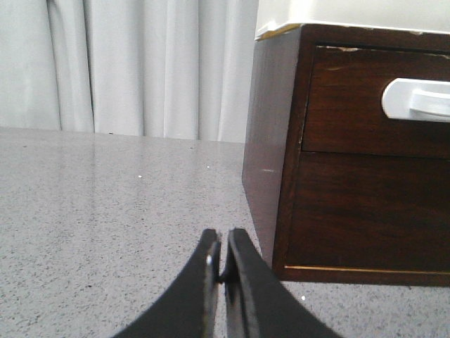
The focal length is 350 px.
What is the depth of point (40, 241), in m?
0.333
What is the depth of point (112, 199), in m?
0.439
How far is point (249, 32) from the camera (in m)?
0.709
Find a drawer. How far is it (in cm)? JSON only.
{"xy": [347, 121], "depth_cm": 26.7}
